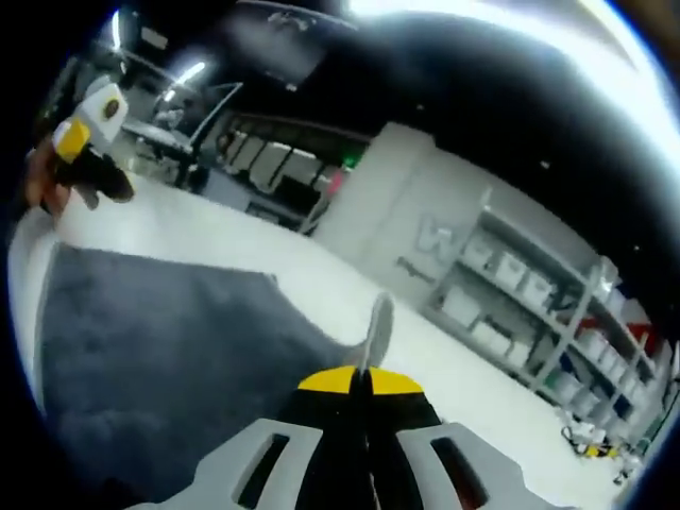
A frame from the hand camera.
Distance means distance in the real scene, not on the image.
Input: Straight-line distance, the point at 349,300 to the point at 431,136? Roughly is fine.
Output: It's about 2.9m.
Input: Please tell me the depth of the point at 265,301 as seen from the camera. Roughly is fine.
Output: The depth is 0.3m.
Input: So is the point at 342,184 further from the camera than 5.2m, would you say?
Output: No
